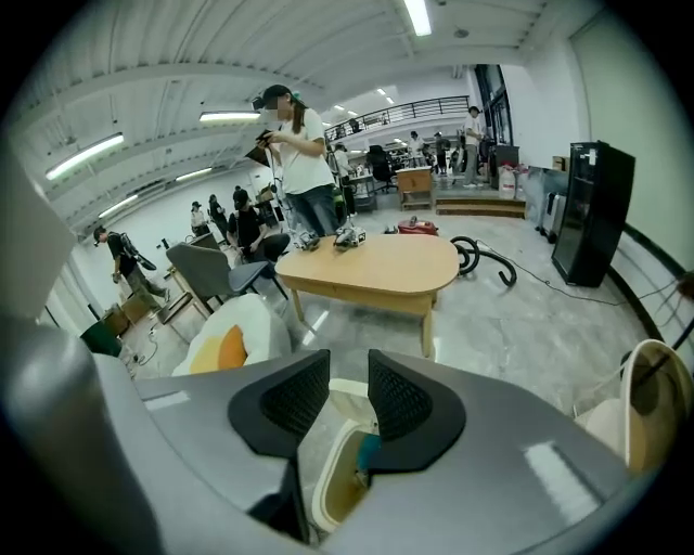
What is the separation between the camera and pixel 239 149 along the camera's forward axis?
3.63 meters

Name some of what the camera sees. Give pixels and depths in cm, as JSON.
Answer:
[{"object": "table", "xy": [373, 267], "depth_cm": 68.2}]

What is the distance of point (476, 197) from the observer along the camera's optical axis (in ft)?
7.02

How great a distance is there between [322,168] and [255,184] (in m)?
5.83

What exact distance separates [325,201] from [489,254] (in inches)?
57.98

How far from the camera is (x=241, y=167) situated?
15.041 ft

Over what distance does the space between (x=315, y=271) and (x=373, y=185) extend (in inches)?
127.19

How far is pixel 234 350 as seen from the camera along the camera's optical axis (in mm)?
612

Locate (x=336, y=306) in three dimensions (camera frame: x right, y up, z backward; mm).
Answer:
(-77, -239, -1195)

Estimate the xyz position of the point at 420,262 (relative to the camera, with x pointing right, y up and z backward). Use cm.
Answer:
(29.5, 4.5, -62.6)

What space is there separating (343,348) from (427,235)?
0.78 m

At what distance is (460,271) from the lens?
3.609ft

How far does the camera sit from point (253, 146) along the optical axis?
152.43 inches

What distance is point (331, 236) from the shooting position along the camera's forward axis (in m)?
1.14

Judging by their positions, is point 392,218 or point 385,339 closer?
point 385,339

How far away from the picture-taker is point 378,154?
3.16 metres

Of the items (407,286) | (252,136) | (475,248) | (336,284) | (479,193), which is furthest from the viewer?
(252,136)

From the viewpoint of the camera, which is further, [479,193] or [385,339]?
[479,193]
